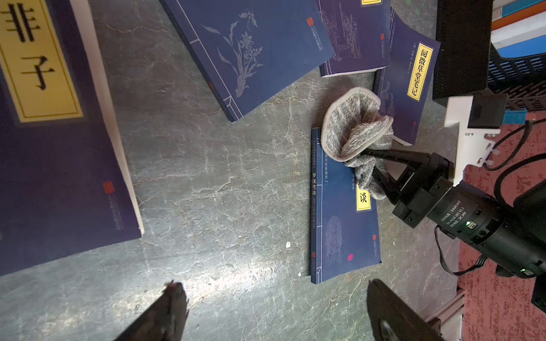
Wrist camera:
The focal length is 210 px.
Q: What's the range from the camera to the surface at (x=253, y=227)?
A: 22.6 centimetres
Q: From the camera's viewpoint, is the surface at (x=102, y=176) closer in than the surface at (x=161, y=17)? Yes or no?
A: yes
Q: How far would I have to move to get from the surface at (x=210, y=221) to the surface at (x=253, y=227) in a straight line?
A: 4.9 centimetres
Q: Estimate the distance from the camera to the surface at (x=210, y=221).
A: 20.0 centimetres
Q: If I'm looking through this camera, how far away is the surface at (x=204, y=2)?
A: 18.1 centimetres
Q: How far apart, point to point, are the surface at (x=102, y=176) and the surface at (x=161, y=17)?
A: 13.0 centimetres
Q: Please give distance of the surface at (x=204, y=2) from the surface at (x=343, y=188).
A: 24.9 centimetres
